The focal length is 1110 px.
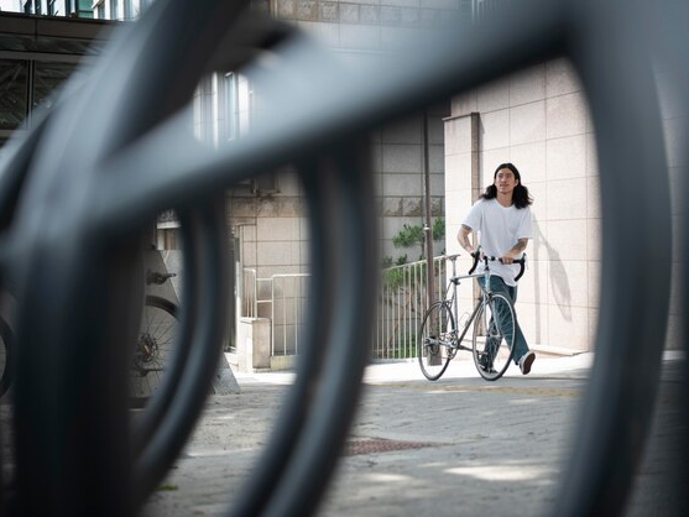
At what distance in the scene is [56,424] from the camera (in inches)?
44.2

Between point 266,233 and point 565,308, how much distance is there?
916cm

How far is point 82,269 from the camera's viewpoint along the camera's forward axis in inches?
43.8

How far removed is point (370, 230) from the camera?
5.25ft

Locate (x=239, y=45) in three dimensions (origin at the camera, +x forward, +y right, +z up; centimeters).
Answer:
(171, -16, 33)

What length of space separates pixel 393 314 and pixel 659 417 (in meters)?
17.1

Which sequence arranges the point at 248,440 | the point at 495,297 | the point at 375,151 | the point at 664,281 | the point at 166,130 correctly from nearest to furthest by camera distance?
1. the point at 664,281
2. the point at 166,130
3. the point at 375,151
4. the point at 248,440
5. the point at 495,297

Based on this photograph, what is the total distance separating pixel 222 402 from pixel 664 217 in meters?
6.69

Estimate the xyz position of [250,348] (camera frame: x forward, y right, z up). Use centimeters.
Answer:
(1930, -163, -156)

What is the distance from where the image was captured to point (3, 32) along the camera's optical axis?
1158cm

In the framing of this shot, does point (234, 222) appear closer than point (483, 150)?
No

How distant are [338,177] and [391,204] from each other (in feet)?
68.0

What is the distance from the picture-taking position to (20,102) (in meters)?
13.0

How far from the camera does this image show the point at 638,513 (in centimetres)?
348

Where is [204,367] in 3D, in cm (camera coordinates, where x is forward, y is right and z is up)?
(264, -33, -26)

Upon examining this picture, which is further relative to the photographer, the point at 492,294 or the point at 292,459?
the point at 492,294

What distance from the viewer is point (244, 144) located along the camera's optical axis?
3.32ft

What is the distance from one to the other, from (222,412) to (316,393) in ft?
16.8

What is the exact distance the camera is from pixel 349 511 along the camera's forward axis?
358 centimetres

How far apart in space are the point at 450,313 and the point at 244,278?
10.2 m

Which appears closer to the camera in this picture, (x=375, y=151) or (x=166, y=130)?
(x=166, y=130)

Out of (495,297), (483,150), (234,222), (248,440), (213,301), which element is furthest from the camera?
(234,222)

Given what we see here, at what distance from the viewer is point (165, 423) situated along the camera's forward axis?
2.75m
